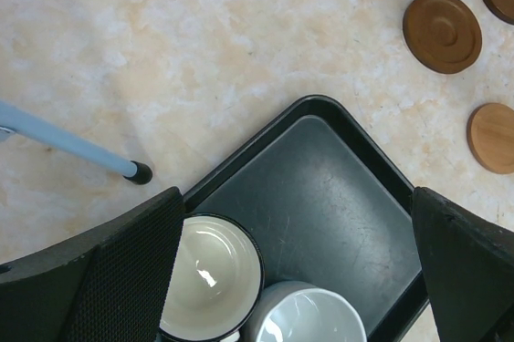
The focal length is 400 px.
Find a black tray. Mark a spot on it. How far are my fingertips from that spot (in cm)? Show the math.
Where the fingertips would meet: at (296, 198), depth ≈ 14.9 cm
Black tray: at (310, 187), depth ≈ 41.1 cm
Forward = object depth − fingertip depth = 41.1 − 14.9 = 26.2 cm
Right of the fingertips ≈ 1.5 cm
Down from the fingertips ≈ 2.3 cm
Distance = √(forward² + right² + down²) = √(26.2² + 1.5² + 2.3²) = 26.3 cm
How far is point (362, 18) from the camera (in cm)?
47.8
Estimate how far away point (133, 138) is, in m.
0.376
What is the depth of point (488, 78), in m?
0.510
